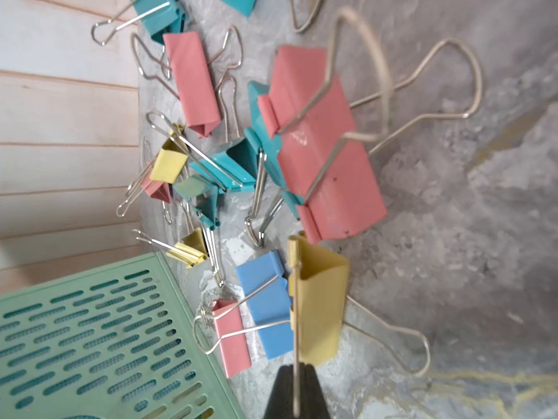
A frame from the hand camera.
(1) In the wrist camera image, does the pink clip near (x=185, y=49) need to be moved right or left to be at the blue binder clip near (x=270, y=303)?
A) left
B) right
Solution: B
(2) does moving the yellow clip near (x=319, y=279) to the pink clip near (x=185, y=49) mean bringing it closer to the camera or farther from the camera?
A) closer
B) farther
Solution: B
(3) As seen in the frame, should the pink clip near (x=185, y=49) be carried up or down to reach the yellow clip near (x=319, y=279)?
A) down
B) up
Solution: A
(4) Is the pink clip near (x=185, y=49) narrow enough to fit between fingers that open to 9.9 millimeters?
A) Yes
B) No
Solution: B
